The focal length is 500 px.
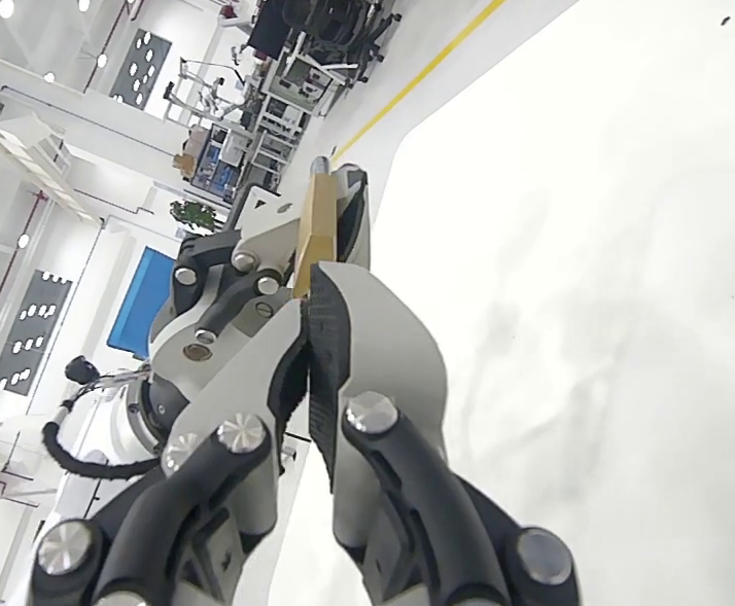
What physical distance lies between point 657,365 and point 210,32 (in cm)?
672.6

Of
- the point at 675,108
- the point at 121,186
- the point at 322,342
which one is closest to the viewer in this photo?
the point at 322,342

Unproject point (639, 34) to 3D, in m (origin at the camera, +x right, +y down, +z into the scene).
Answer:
(0.153, -0.151, 0.294)

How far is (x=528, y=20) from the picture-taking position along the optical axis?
203.9 centimetres

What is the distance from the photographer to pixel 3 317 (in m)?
5.282

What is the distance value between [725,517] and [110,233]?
6.523 metres

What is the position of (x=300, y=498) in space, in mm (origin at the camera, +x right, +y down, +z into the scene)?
(-72, 223, 559)

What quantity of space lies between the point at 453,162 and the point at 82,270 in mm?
6274

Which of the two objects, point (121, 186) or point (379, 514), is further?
point (121, 186)

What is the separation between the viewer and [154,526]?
2.62 inches

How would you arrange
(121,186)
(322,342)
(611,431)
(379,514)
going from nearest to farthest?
(379,514) → (322,342) → (611,431) → (121,186)

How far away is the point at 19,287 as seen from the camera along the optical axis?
5.358 metres

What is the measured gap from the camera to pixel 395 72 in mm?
3545

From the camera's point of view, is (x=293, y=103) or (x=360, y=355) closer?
(x=360, y=355)

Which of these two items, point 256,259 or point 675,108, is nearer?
point 256,259

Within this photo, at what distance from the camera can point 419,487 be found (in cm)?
7.8

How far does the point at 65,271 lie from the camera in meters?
5.570

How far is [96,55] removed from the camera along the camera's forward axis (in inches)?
208.97

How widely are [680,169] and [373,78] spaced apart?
13.764 feet

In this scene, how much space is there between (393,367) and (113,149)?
5.195 metres

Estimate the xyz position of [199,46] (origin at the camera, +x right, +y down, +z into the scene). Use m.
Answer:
(-1.995, -3.160, 5.738)

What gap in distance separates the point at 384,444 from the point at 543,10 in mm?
2304

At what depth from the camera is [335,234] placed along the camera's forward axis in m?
0.150
